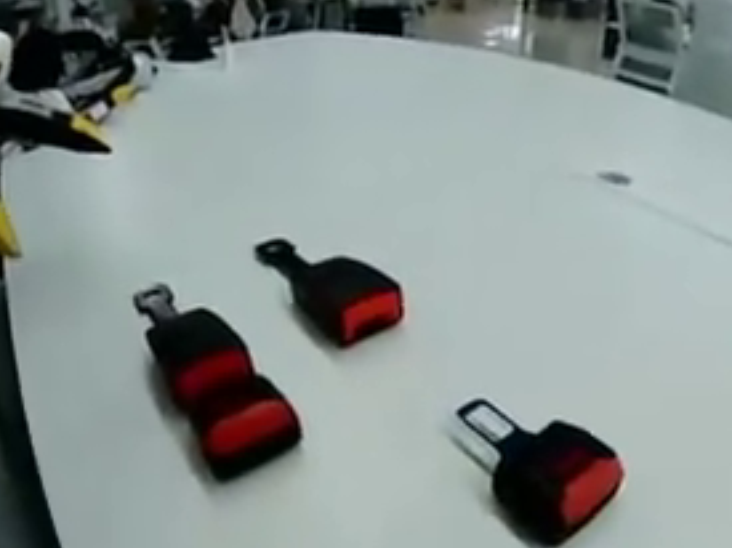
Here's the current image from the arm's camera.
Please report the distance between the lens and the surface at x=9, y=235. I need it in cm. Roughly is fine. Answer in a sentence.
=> From the lens, the surface at x=9, y=235 is about 34 cm away.
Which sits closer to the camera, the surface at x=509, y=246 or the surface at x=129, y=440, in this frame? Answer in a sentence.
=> Looking at the surface at x=509, y=246 and the surface at x=129, y=440, what sits nearer the lens is the surface at x=129, y=440.
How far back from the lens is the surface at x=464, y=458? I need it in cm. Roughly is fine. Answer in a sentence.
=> In this image, the depth of the surface at x=464, y=458 is roughly 27 cm.
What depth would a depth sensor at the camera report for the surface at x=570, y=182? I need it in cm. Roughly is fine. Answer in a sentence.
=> The camera is separated from the surface at x=570, y=182 by 58 cm.
